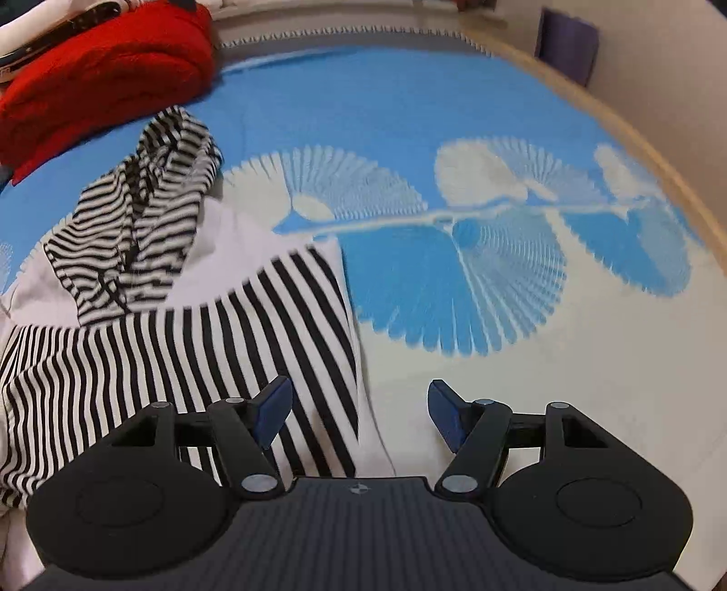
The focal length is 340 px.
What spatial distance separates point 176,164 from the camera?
357 mm

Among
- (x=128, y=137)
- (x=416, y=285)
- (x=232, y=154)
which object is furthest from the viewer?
(x=128, y=137)

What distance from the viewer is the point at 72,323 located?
10.25 inches

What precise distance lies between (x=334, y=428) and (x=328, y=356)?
5.6 centimetres

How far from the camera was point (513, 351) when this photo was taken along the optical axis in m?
0.256

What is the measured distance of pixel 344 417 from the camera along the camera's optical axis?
22.7cm

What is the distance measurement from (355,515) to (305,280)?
9.87 inches

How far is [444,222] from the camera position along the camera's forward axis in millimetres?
336

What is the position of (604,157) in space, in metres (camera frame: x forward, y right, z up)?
(0.439, 0.423, 0.258)

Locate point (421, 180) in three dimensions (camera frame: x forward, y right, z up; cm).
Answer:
(37.4, 7.0, 14.5)

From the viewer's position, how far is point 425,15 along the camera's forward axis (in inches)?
32.95

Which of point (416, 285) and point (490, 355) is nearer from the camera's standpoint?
point (490, 355)

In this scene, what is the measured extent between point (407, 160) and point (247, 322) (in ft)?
0.913

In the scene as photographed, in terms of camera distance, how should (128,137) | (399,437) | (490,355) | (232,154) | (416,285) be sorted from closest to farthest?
(399,437)
(490,355)
(416,285)
(232,154)
(128,137)

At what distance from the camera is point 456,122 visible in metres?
0.465

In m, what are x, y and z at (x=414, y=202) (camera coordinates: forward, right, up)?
(0.352, 0.057, 0.110)

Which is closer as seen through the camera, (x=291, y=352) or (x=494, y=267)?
(x=291, y=352)

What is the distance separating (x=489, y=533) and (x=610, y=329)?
0.316 meters

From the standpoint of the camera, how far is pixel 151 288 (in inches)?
11.17

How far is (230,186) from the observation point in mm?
372

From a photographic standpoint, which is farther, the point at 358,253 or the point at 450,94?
the point at 450,94

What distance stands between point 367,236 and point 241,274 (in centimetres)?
12.4

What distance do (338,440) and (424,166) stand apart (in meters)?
0.328
